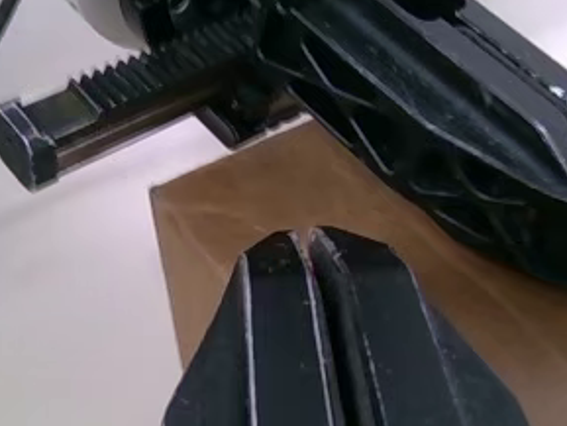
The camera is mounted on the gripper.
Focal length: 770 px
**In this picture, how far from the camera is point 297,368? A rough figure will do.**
0.07 m

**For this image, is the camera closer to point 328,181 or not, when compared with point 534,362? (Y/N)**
N

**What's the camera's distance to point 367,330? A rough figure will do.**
0.07 m

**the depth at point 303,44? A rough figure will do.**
0.13 m

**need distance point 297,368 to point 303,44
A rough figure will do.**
0.07 m

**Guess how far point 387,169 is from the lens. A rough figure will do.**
0.13 m

